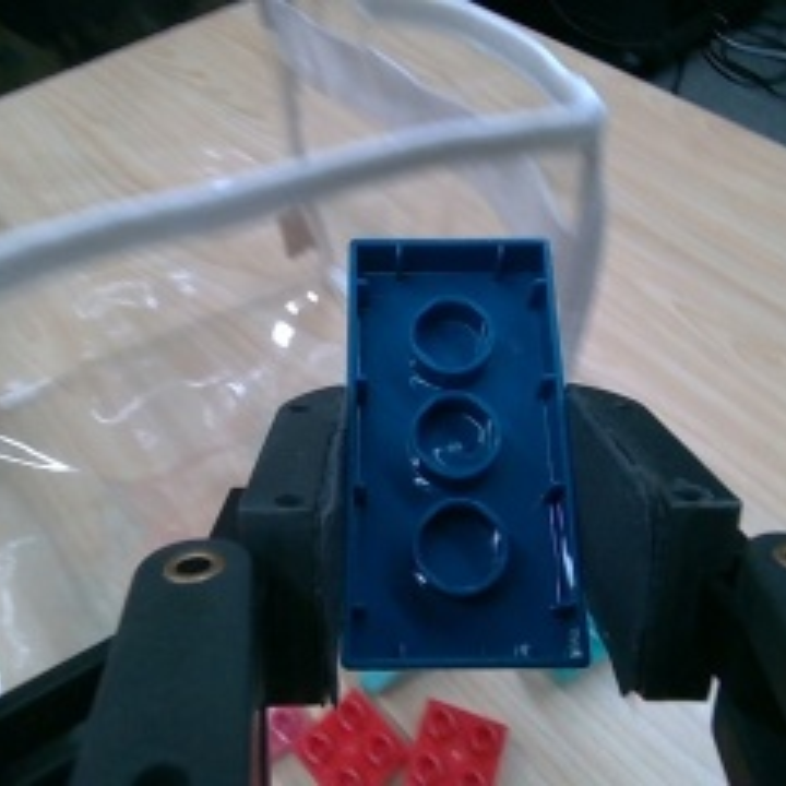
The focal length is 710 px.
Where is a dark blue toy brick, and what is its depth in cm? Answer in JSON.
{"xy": [460, 597], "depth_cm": 8.2}
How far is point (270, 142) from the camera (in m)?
0.516
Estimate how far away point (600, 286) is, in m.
0.418
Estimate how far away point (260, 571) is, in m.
0.067
